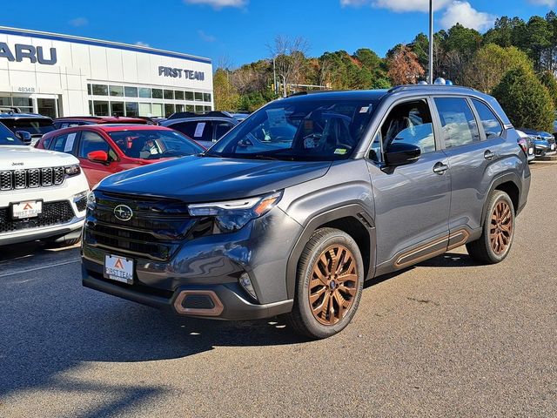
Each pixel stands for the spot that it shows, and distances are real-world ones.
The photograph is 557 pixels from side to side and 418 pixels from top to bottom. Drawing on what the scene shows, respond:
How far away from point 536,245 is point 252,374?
4815 mm

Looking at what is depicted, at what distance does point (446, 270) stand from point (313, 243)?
8.40ft

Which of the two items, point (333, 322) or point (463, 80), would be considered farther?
point (463, 80)

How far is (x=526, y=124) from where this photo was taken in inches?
843

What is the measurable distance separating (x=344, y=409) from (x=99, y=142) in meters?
6.85

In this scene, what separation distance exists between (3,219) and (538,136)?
1766cm

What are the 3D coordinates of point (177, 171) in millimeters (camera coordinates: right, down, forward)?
(-758, -283, 4141)

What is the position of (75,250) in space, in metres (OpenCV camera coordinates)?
(-2.62, 0.53, 7.14)

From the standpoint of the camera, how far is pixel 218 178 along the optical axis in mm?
3818

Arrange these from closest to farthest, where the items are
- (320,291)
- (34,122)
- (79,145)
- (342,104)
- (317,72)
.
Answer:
(320,291), (342,104), (79,145), (34,122), (317,72)

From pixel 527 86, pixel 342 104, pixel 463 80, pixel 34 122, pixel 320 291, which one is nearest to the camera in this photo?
pixel 320 291

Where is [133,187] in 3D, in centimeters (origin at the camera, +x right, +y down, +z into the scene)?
(-100, -15, 382)

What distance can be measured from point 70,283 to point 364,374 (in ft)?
10.9

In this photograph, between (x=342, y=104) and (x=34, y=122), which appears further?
(x=34, y=122)

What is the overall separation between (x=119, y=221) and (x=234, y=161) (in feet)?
3.54

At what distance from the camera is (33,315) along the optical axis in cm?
461

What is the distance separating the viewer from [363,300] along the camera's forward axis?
4.86 meters

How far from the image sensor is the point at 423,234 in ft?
15.5

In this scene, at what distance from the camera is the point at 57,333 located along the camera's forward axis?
4.23 metres

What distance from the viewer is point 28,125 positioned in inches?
552

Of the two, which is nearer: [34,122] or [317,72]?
[34,122]

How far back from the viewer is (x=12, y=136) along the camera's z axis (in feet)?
26.7

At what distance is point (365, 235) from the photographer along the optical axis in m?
4.21
